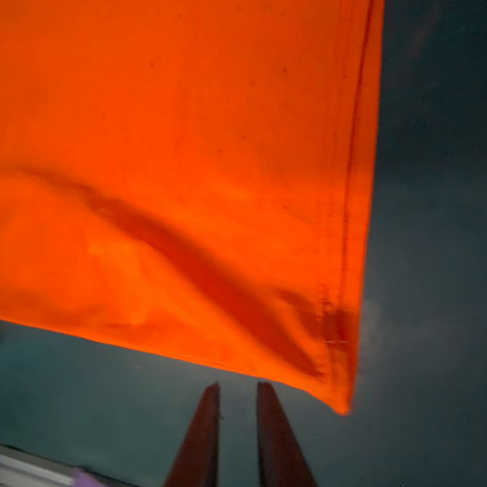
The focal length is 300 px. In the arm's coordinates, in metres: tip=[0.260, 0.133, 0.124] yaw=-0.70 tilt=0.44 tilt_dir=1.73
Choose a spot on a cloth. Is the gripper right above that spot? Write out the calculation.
Cloth: pixel (98, 161)
Spot straight below the gripper: (284, 286)
Offset right in the image ≈ -0.138 m
Offset up in the image ≈ 0.077 m
Image right, in the arm's axes = (cos(yaw), sin(yaw)) = (cos(-0.70), sin(-0.70)) = (0.765, -0.644)
Image up, in the arm's axes = (-sin(yaw), cos(yaw)) = (0.644, 0.765)
Move = offset right · image right + offset up · image up = -0.138 · (0.765, -0.644) + 0.077 · (0.644, 0.765) = (-0.056, 0.148) m
Target = tip + move = (0.260, 0.133) + (-0.056, 0.148) = (0.204, 0.281) m
Distance to move = √((-0.056)² + 0.148²) = 0.158 m
Lined up (within 0.02 m)? 0.158 ≥ 0.02, so no
